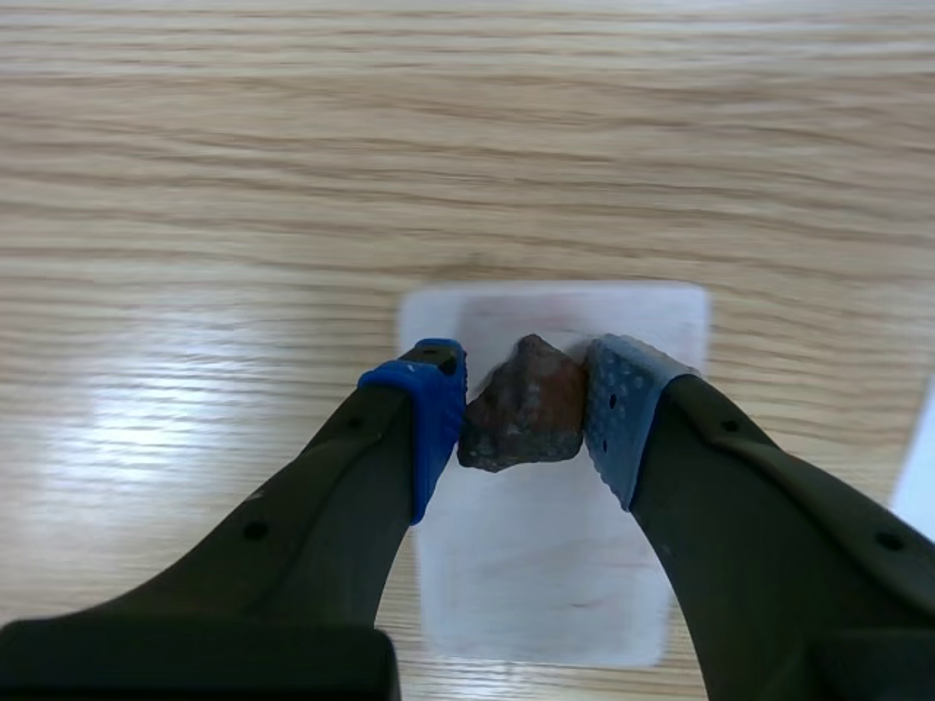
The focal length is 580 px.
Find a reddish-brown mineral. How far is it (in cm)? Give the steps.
Position in the image: (528, 416)
Edges: (475, 400), (583, 408)
Span in the image = √((583 − 475)² + (408 − 400)²) = 108 px
True span ≈ 2.5 cm
Distance = focal length × true span ÷ span in the image = 580 × 2.5 ÷ 108 = 13.4 cm
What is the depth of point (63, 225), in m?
0.13
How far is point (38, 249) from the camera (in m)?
0.13
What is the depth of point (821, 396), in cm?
12.7
